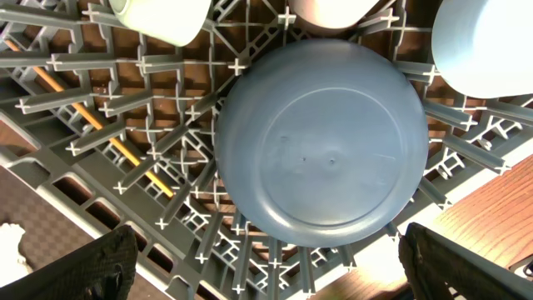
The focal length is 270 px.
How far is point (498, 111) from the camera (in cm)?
26.7
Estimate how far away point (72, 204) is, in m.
0.263
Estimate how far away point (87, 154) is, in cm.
31.4
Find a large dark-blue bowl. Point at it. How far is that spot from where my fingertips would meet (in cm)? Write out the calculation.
Where the fingertips would meet: pixel (263, 248), depth ≈ 9.5 cm
Large dark-blue bowl: pixel (323, 150), depth ≈ 21.6 cm
Ahead = object depth − fingertip depth = 21.6 − 9.5 = 12.1 cm
Right of the fingertips ≈ 4.8 cm
Down from the fingertips ≈ -3.4 cm
Distance = √(ahead² + right² + down²) = √(12.1² + 4.8² + (-3.4)²) = 13.5 cm
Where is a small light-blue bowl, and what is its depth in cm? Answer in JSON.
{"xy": [484, 42], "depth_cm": 19.4}
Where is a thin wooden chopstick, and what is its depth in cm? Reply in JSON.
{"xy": [126, 151], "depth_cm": 31.8}
